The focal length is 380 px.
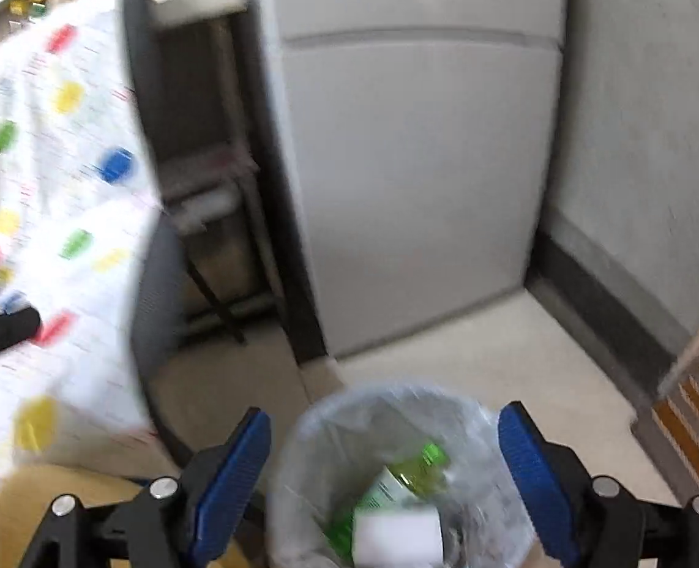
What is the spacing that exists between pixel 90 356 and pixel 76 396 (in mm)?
31

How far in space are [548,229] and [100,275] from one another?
88.8cm

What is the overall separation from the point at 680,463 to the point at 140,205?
100.2cm

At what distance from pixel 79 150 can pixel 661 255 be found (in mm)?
947

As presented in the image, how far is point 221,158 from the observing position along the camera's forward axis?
773mm

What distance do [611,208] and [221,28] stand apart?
0.774 metres

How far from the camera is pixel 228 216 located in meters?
0.699

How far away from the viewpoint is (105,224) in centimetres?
41.0

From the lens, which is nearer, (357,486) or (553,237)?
(357,486)

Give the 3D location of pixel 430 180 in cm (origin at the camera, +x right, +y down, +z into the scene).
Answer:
(13.0, -17.1, 59.1)

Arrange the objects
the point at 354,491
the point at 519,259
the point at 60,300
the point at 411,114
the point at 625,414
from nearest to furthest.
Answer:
1. the point at 60,300
2. the point at 354,491
3. the point at 411,114
4. the point at 625,414
5. the point at 519,259

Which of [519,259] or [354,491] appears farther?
[519,259]

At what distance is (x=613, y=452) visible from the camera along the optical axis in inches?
20.54

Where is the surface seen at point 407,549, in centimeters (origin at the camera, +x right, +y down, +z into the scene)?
(5.7, 28.2, 32.6)

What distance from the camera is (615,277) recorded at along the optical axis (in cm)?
64.4

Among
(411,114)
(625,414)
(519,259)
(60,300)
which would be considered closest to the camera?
(60,300)

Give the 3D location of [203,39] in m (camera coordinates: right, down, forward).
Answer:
(-0.356, -0.584, 0.708)

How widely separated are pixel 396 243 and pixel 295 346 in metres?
0.332

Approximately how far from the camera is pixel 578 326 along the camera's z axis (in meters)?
0.760

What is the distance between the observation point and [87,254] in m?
0.367

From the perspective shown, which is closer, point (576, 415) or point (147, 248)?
point (147, 248)

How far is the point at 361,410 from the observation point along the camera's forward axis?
0.402 metres

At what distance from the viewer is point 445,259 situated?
2.330 ft
